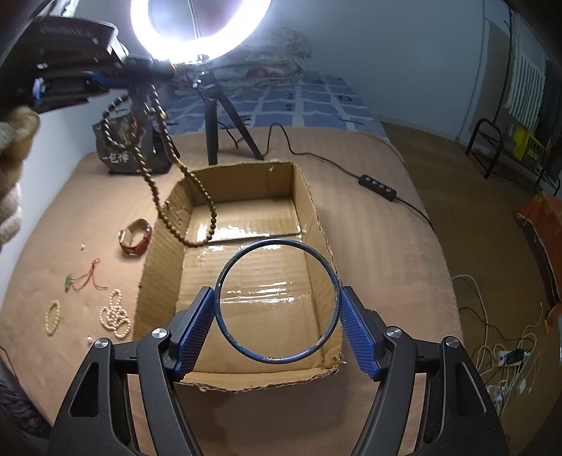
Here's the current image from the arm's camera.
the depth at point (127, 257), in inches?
Roughly 10.6 in.
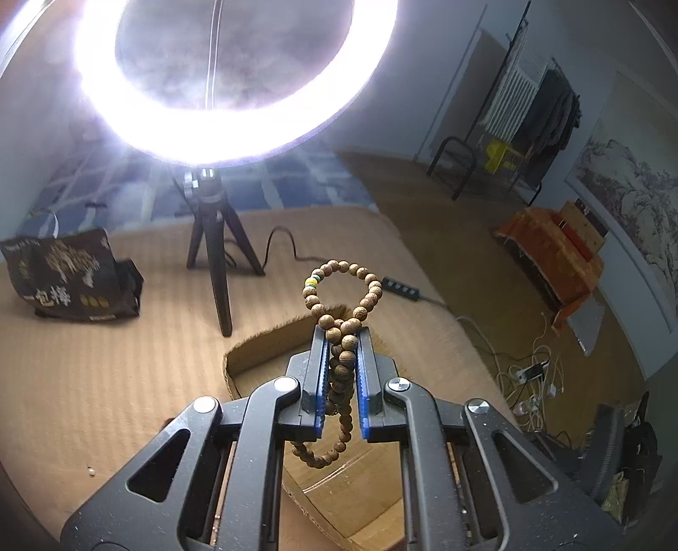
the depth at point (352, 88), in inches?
Roughly 6.8 in.
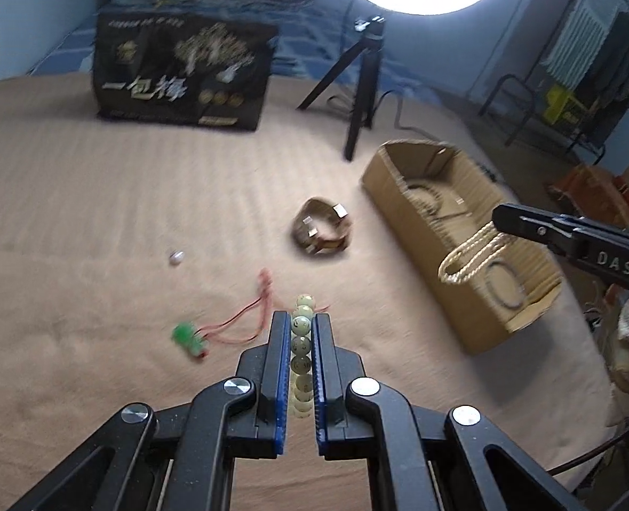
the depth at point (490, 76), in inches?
Roughly 71.6 in.
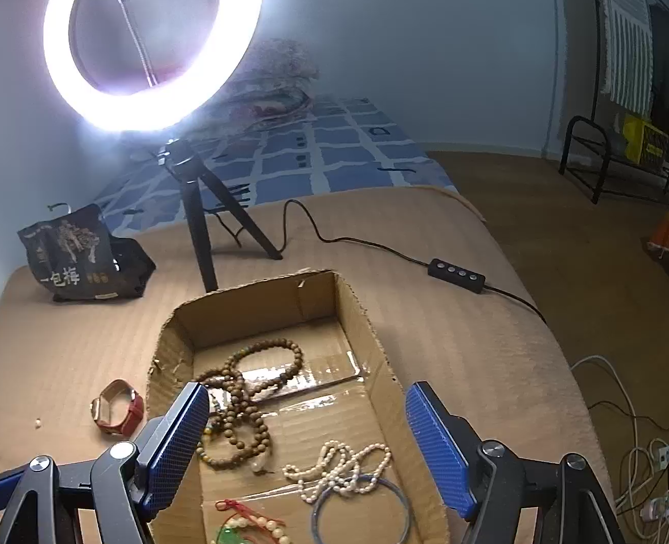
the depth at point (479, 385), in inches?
Roughly 9.9 in.
